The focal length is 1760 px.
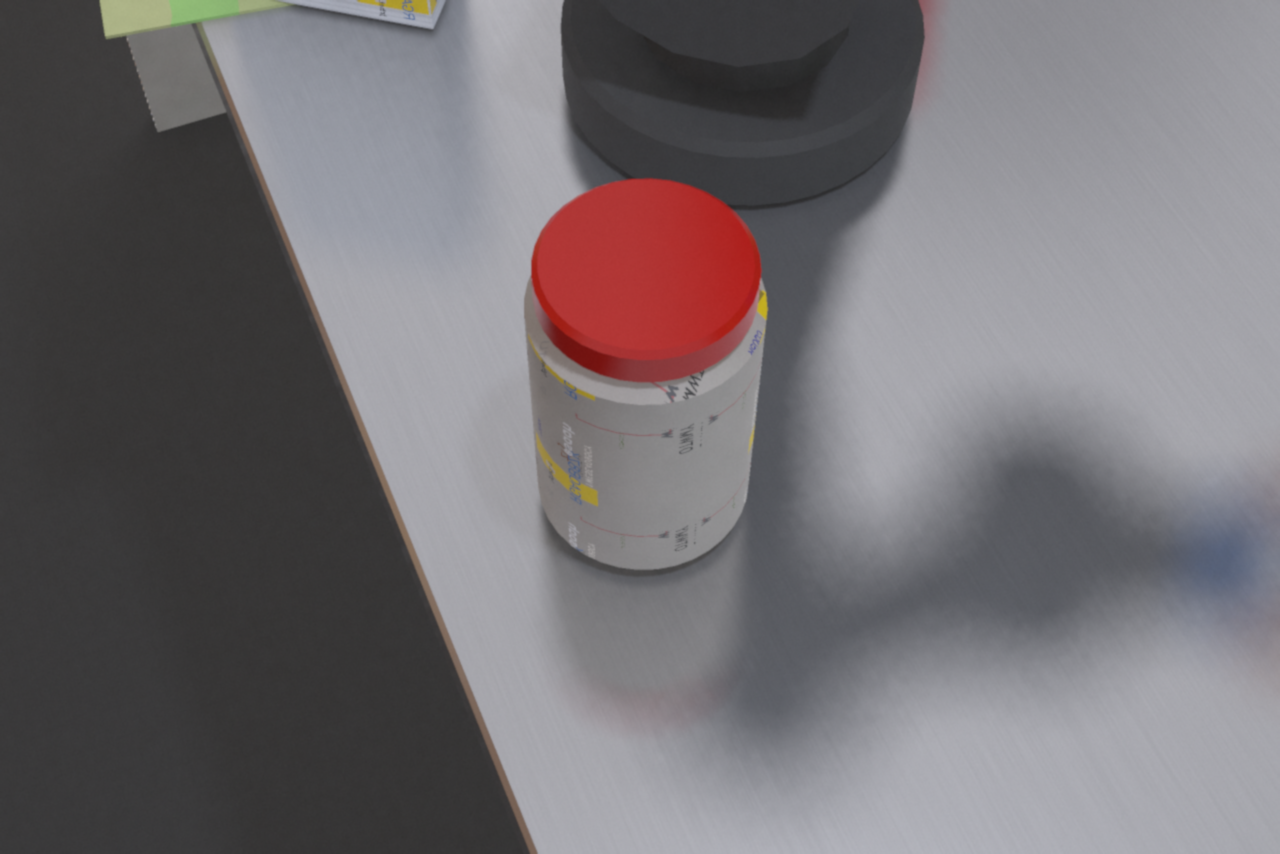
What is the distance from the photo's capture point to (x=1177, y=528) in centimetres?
60.2

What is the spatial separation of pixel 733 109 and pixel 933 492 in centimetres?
16.4

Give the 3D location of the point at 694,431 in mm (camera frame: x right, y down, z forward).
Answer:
(16, 1, 521)

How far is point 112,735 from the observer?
4.372 feet

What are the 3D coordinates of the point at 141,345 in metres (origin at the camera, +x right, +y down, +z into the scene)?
(-0.433, -0.071, 1.532)

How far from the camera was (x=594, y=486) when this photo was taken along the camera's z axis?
1.797 ft

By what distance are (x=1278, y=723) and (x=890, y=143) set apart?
0.865 feet

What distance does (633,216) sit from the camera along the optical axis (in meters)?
0.516

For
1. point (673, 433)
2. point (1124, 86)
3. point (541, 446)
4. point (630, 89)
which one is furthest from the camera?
point (1124, 86)

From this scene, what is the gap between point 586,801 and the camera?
547 mm

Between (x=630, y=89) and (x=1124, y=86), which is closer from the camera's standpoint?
(x=630, y=89)

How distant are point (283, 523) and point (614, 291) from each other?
3.225ft

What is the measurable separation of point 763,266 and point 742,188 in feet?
0.102

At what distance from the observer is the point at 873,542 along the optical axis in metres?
0.599

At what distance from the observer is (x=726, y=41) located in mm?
621

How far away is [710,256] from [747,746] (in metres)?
0.159

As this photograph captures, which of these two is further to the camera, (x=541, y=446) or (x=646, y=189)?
(x=541, y=446)

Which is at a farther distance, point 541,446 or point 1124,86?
point 1124,86

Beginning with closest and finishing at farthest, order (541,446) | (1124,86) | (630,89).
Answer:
(541,446)
(630,89)
(1124,86)

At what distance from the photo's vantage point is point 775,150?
65.2cm

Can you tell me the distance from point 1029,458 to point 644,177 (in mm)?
183

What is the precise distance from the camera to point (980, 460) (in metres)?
0.617

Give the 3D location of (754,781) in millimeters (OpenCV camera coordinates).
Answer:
(36, 111, 551)
